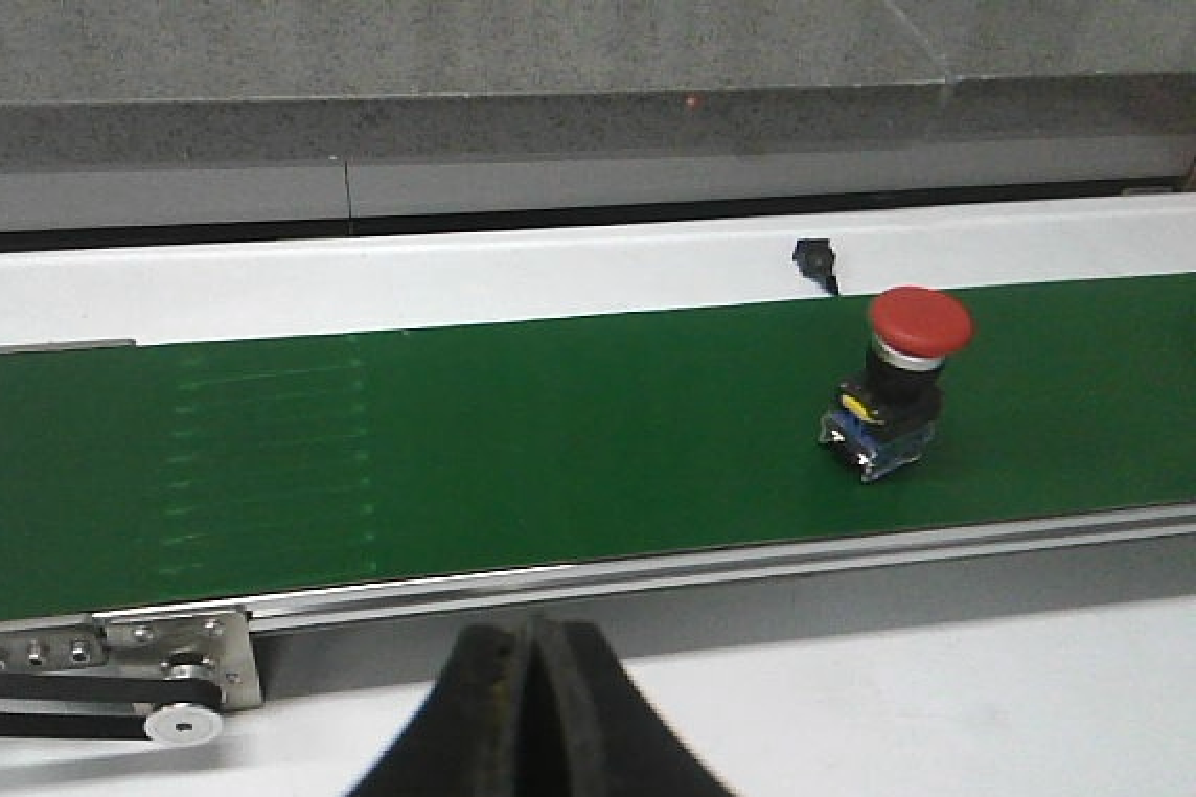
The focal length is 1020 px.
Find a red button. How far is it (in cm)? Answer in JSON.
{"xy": [918, 323], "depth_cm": 38.5}
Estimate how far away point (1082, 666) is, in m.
0.451
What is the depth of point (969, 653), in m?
0.454
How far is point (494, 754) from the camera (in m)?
0.087
